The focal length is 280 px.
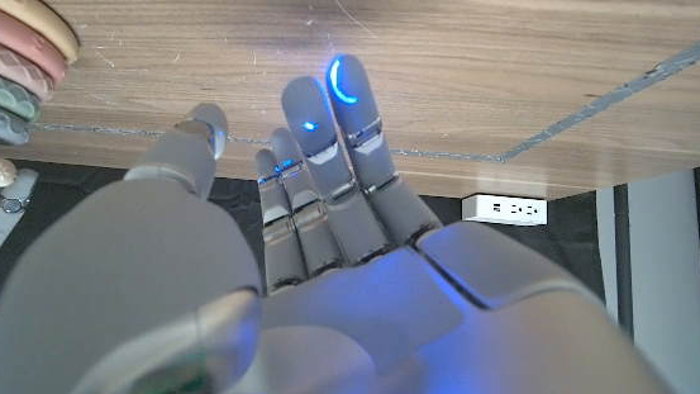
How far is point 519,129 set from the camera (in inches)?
12.65

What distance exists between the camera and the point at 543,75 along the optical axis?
0.756 ft

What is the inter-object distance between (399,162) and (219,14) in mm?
322

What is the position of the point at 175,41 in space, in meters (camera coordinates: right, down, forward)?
(-0.134, -0.110, 0.207)

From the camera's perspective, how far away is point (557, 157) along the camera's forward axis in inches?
15.39

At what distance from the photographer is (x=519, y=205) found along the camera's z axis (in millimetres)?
602

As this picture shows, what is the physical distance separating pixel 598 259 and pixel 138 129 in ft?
2.751

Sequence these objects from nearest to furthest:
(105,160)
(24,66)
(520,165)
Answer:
1. (24,66)
2. (520,165)
3. (105,160)

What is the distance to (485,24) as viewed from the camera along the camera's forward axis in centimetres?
18.5

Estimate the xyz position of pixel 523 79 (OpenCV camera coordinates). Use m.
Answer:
(0.132, -0.083, 0.236)

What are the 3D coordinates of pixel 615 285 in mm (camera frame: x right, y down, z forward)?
(489, 153, 577)

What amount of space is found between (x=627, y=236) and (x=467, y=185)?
30.0 centimetres

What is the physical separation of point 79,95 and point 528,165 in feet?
1.900

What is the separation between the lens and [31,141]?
1.549ft

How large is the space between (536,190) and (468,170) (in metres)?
0.173

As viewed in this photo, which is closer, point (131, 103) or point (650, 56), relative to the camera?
point (650, 56)

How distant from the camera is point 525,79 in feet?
0.774

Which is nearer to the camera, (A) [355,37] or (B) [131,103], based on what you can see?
(A) [355,37]

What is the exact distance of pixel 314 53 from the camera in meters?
0.216

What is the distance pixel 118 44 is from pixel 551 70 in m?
0.333

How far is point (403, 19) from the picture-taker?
0.601 feet

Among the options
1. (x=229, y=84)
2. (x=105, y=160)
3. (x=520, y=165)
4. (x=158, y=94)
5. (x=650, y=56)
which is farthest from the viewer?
(x=105, y=160)

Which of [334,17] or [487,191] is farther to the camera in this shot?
[487,191]
